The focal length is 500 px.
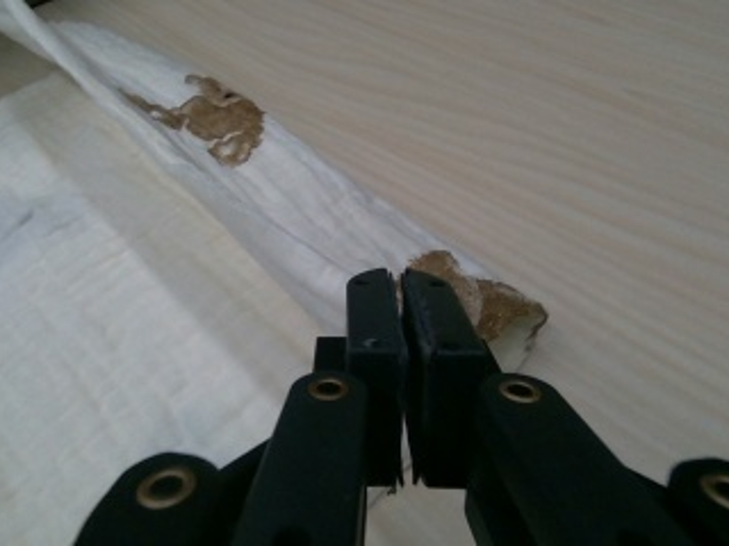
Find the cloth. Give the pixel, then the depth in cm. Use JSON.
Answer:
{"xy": [35, 308], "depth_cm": 18.7}

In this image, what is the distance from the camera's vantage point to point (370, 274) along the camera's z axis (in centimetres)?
10.8

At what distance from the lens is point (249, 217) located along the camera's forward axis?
0.182m

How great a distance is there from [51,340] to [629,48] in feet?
1.023

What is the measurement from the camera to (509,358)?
0.518 feet

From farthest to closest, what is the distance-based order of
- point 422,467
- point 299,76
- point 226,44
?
point 226,44 → point 299,76 → point 422,467

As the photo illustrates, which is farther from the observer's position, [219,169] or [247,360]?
[219,169]

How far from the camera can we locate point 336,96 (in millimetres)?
260

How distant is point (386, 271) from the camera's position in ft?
0.361

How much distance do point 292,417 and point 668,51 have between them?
0.983 feet

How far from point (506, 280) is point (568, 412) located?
122mm

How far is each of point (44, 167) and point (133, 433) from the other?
159 millimetres

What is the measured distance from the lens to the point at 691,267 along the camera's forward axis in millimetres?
182

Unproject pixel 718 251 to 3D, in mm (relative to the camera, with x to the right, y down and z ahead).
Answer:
(130, -8, 186)

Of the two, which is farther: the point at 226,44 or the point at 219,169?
the point at 226,44

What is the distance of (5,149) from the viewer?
9.88 inches

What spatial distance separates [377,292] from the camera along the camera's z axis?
0.314 feet

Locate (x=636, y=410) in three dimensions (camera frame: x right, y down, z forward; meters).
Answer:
(0.082, 0.042, 0.152)
